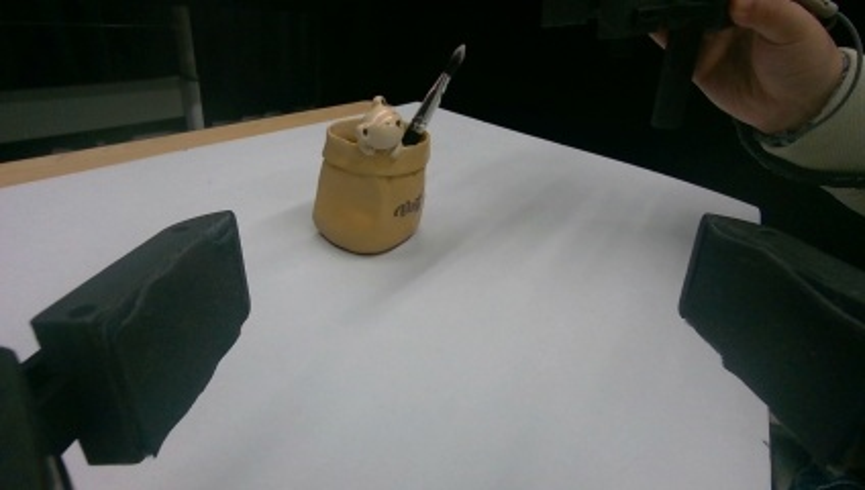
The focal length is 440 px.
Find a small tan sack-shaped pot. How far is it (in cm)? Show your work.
Location: (372, 190)
Edges: (320, 179), (422, 196)
Apparent size = sqrt((422 - 320)^2 + (196 - 179)^2) = 103 px
Real size: about 7.4 cm
Distance = focal length * real size / apparent size = 440 * 7.4 / 103 = 31.6 cm
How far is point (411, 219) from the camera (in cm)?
33.0
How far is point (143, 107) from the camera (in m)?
1.67
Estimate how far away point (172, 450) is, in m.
0.18
